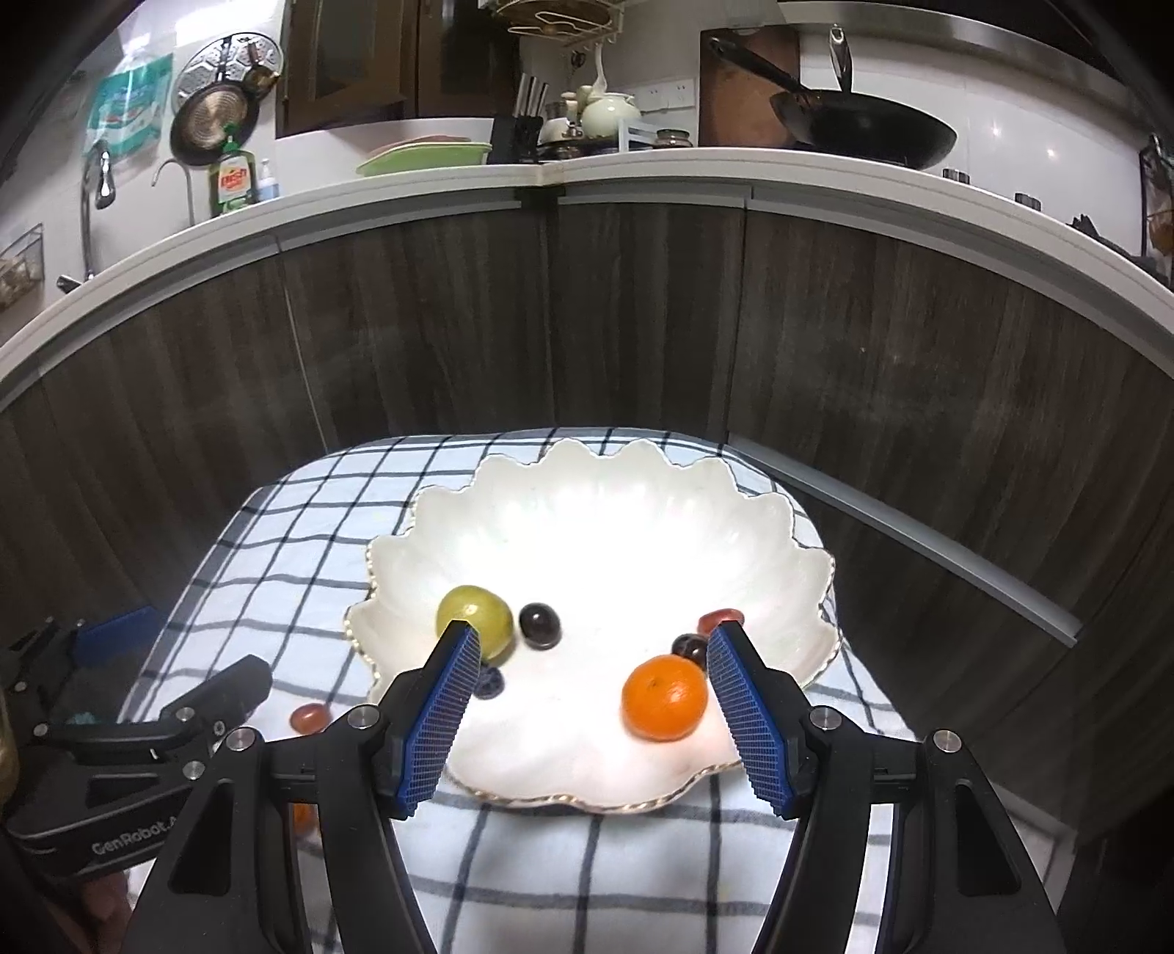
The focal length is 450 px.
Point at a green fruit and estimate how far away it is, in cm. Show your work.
Location: (470, 604)
Edges: (439, 603), (512, 636)
Apparent span = sqrt((512 - 439)**2 + (636 - 603)**2) = 80 px
True span ~ 4.7 cm
Distance = focal length * true span / apparent span = 450 * 4.7 / 80 = 26.4 cm
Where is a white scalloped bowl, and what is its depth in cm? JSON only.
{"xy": [633, 544], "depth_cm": 34.9}
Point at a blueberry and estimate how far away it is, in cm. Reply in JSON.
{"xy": [540, 624], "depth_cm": 26.9}
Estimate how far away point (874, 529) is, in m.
0.489
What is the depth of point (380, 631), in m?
0.232
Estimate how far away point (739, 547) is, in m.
0.306
